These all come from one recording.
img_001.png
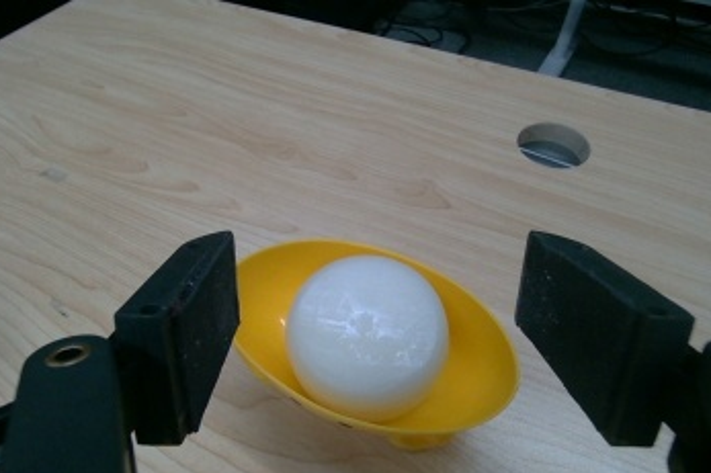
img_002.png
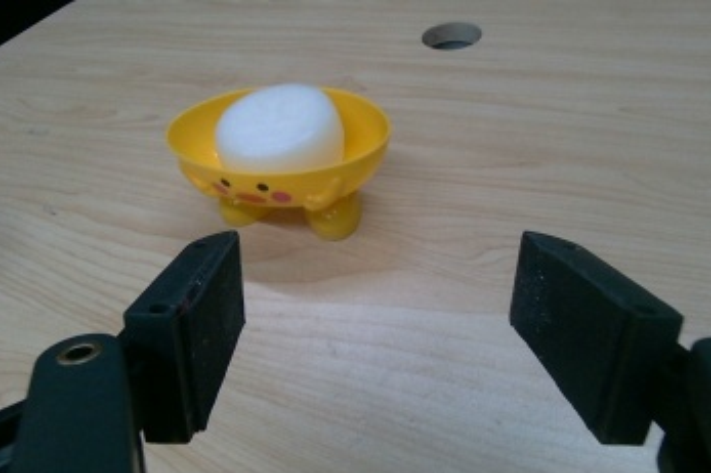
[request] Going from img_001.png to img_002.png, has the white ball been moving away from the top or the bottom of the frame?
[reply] The bottom.
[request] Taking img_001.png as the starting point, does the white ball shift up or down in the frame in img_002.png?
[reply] Up.
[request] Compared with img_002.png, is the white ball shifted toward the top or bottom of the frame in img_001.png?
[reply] Bottom.
